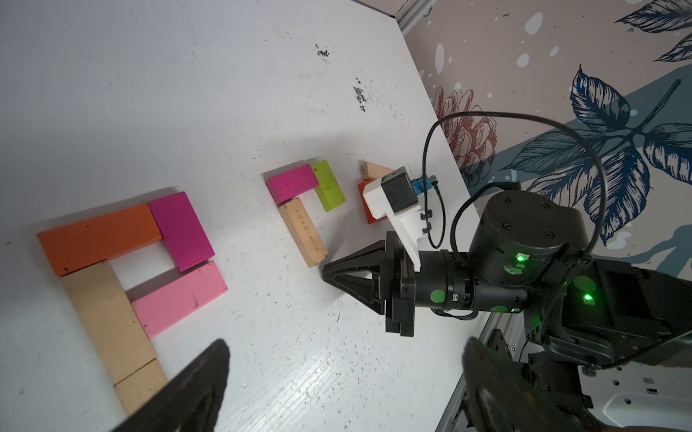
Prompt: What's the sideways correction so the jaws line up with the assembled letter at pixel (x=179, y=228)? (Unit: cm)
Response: Left 13.9 cm

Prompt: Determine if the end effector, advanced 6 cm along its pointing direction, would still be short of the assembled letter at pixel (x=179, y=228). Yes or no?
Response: Yes

